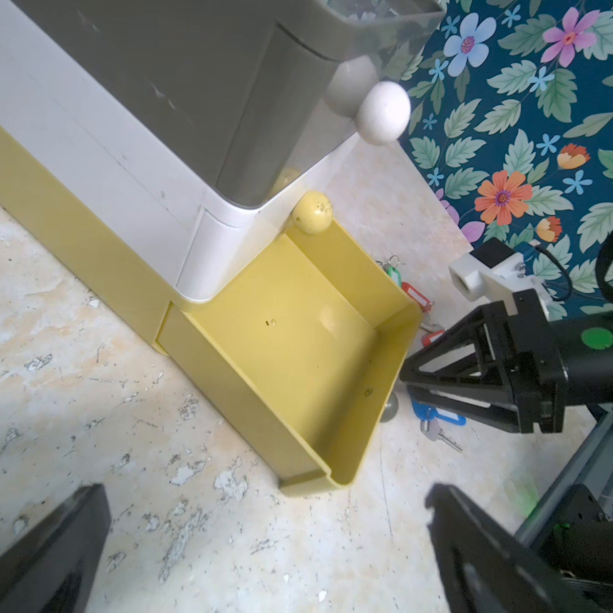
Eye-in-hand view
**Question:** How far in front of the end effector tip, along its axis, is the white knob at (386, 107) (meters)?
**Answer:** 0.136

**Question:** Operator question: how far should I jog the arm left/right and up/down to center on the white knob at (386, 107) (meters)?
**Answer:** right: 0.058, up: 0.095

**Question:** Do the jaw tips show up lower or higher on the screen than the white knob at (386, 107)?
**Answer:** lower

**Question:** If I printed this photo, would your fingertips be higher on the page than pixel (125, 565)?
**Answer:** yes

